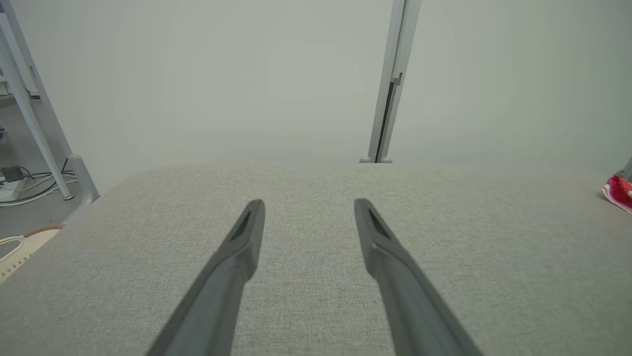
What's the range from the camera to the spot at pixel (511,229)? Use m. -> 0.301m.
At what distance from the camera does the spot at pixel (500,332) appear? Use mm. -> 196mm.
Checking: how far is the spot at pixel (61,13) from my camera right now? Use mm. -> 577mm.
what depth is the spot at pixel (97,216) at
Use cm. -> 32.4cm.
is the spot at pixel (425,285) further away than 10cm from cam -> No.
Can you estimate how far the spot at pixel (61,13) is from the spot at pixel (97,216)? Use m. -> 0.657m.
